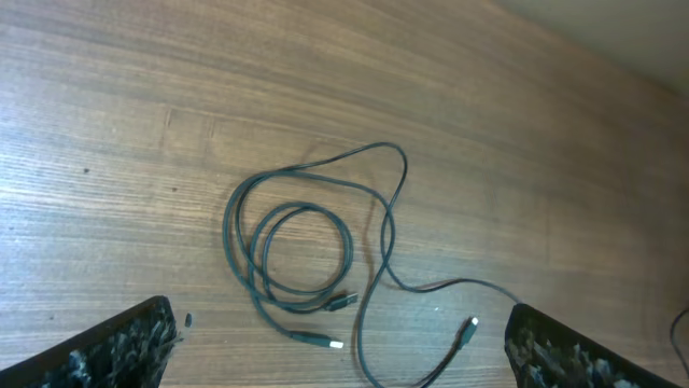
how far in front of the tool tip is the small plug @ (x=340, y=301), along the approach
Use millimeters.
179
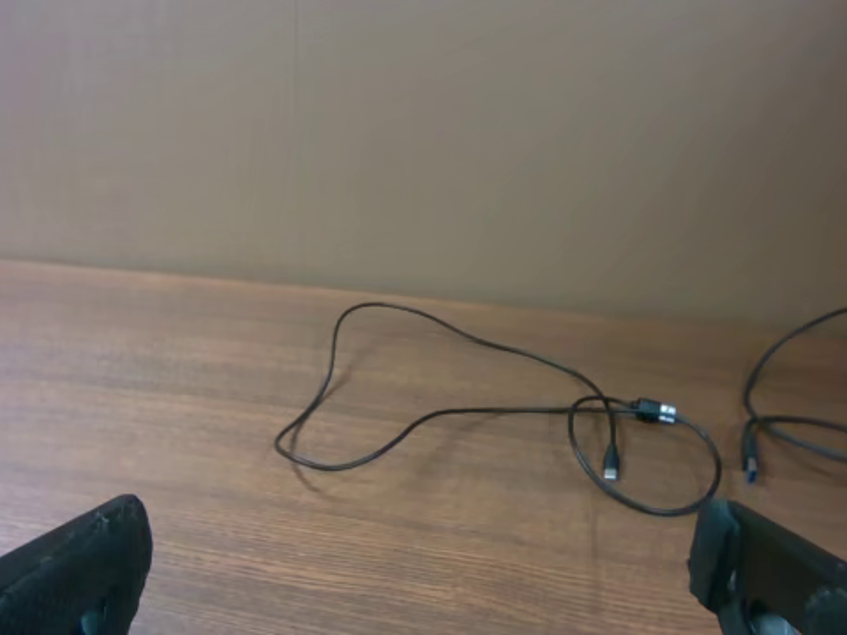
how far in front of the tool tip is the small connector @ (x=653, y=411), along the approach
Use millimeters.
303
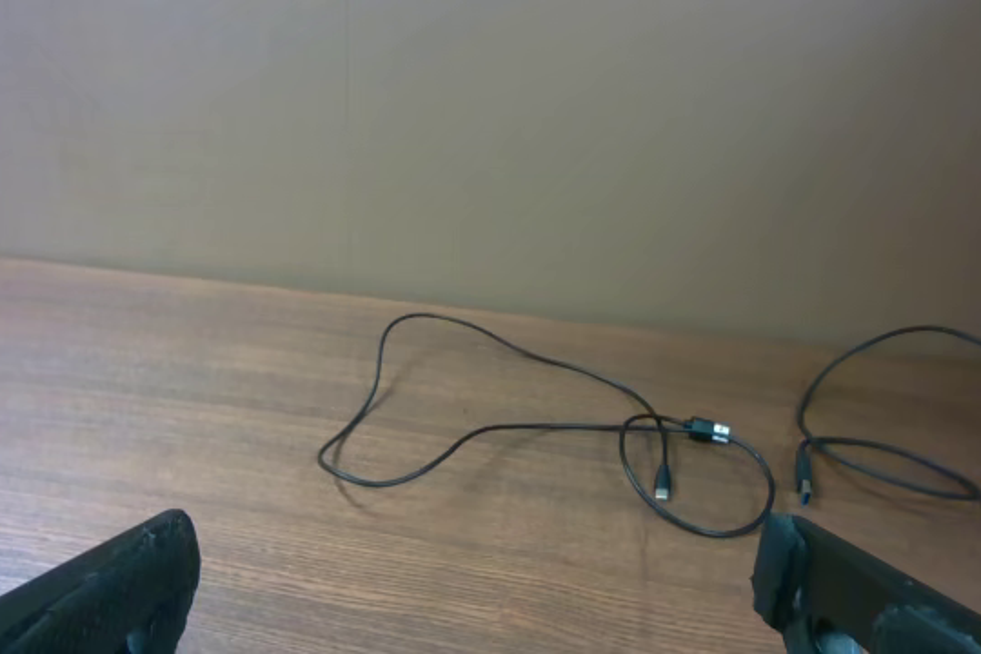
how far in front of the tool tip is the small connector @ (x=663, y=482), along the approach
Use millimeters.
246
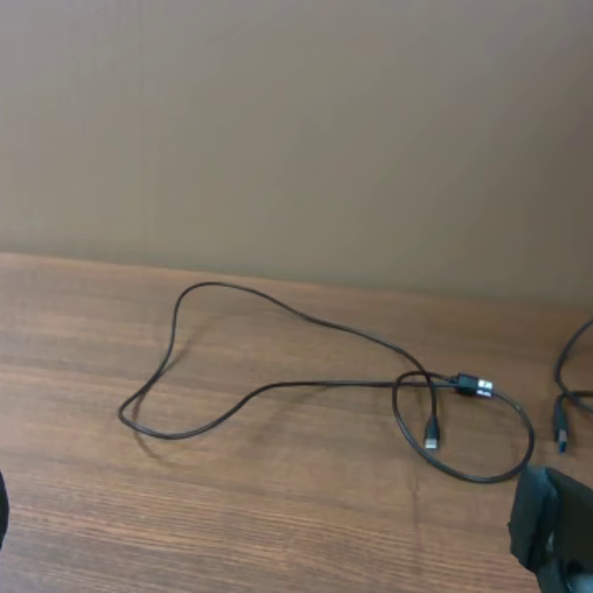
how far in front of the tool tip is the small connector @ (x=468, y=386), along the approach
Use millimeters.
304
